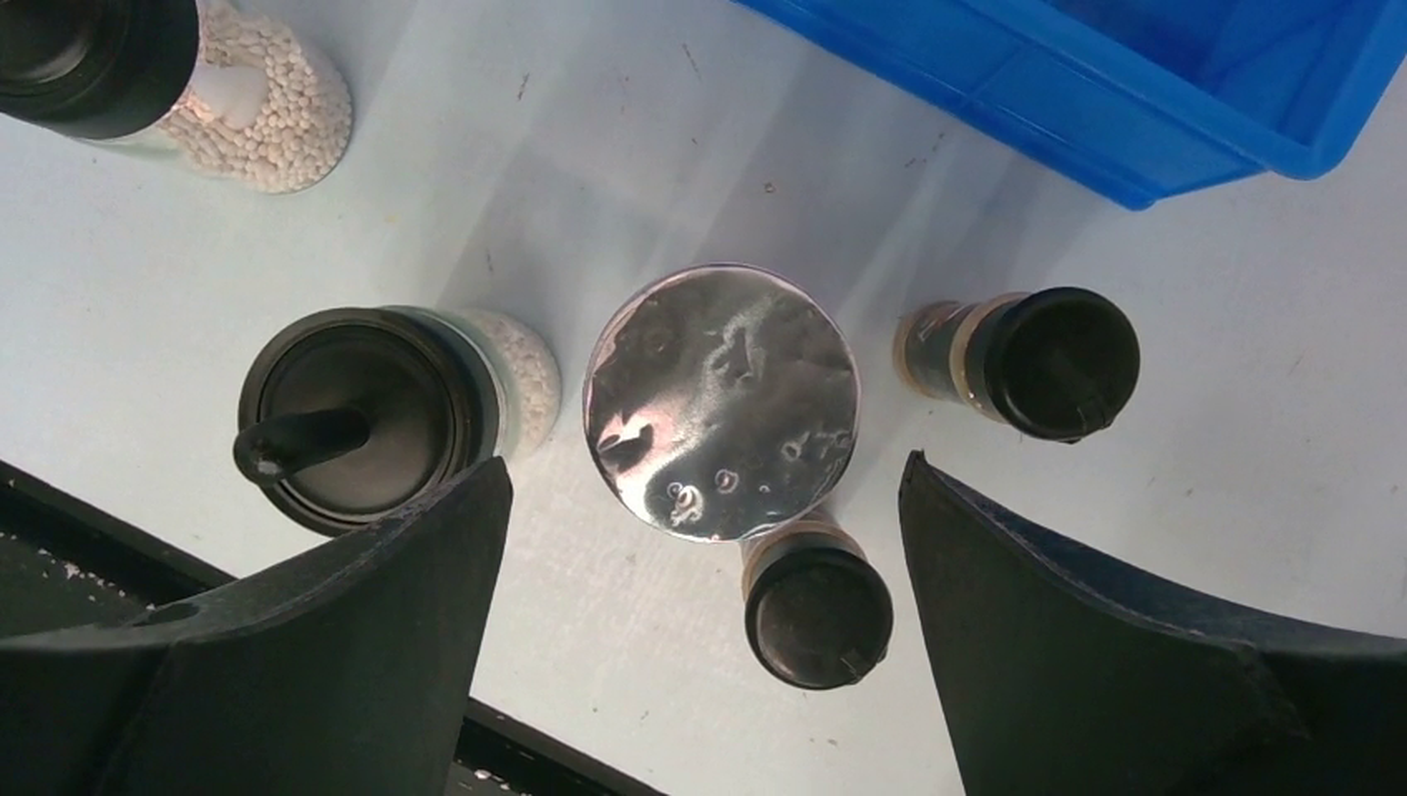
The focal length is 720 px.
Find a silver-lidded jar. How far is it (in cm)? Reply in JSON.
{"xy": [720, 393], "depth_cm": 14.3}
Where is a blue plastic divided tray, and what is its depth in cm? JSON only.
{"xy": [1165, 98], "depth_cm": 20.0}
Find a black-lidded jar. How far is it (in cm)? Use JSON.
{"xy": [1027, 355], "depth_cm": 18.6}
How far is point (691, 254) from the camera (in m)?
0.287
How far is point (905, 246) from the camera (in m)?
0.287
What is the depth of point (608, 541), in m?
0.298
